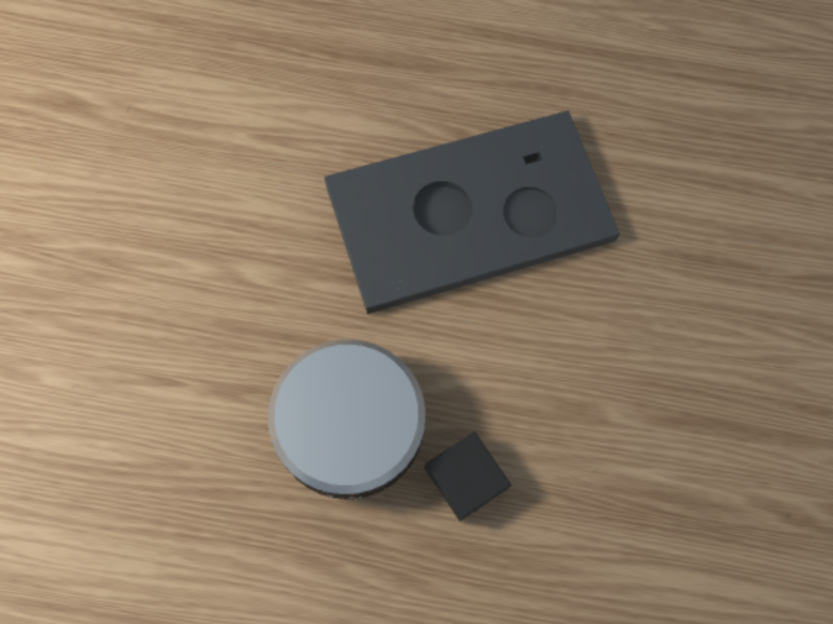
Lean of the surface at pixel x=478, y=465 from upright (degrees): 90 degrees
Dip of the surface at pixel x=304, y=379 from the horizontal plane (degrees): 0 degrees
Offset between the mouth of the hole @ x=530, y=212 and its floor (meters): 0.004 m
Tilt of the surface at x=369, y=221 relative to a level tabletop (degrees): 0 degrees
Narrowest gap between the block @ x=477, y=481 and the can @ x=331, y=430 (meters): 0.007 m
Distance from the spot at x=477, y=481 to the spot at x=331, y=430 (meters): 0.084 m
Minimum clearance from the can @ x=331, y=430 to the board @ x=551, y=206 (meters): 0.026 m
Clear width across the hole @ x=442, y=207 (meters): 0.036 m
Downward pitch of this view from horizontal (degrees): 71 degrees
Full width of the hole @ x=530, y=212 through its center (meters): 0.034 m
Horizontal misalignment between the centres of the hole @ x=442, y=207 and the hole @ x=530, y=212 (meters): 0.054 m
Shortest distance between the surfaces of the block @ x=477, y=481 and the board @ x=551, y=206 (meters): 0.089 m
